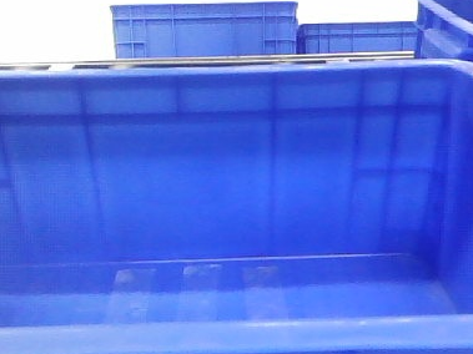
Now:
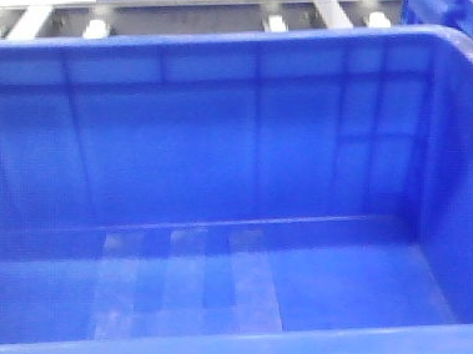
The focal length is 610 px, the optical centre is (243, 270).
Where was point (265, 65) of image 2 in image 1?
[280, 97]
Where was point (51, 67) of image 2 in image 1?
[68, 98]
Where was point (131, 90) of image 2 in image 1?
[147, 121]
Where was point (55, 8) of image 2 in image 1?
[76, 64]
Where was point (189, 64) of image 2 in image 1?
[205, 95]
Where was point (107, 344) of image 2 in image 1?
[112, 329]
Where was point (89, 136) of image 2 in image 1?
[103, 168]
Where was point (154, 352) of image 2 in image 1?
[163, 336]
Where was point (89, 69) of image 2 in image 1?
[106, 100]
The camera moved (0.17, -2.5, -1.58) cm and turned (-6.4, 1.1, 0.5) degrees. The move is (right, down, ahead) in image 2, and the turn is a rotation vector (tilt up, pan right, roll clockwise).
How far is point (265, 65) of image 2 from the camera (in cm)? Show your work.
Match in image 1: (280, 97)
Lens distortion: small
Without the rotation = (280, 97) rotated by (6.4, -1.1, -0.5) degrees = (268, 21)
Shift in y = 21 - 65 = -44 px
Pixels from centre = 21 - 270 = -249 px
Depth = (focal length * move down - pixels from centre * move ahead) / shift = (610 * (-2.5) - (-249) * (-1.58)) / (-44) = (-1525 - 393.42) / (-44) = -1918.42 / (-44) = 43.6 cm
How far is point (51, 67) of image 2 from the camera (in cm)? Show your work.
Match in image 1: (68, 98)
Lens distortion: small
Without the rotation = (68, 98) rotated by (6.4, -1.1, -0.5) degrees = (46, 22)
Shift in y = 22 - 67 = -45 px
Pixels from centre = 22 - 270 = -248 px
Depth = (focal length * move down - pixels from centre * move ahead) / shift = (610 * (-2.5) - (-248) * (-1.58)) / (-45) = (-1525 - 391.84) / (-45) = -1916.84 / (-45) = 42.6 cm
